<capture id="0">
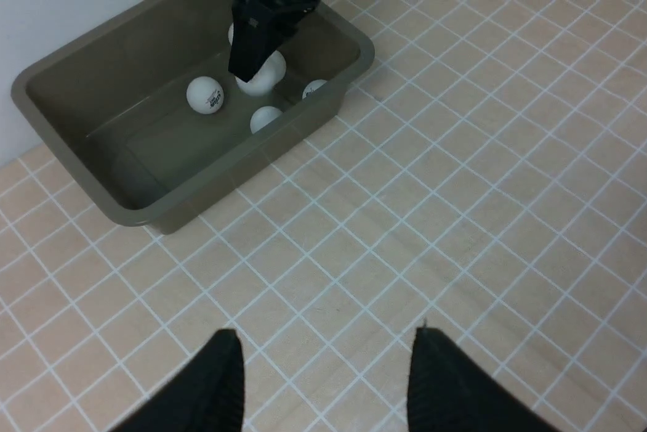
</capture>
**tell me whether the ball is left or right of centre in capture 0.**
left

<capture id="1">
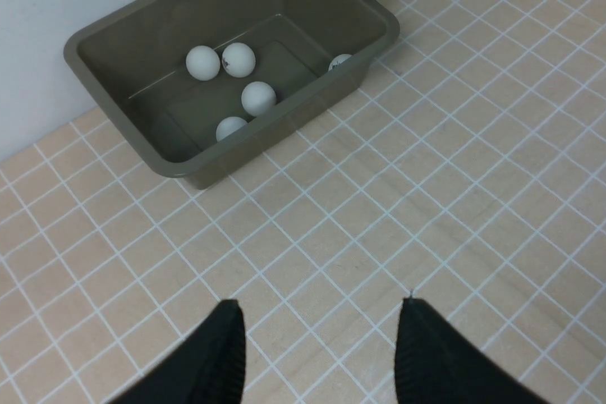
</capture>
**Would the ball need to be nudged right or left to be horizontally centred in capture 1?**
right

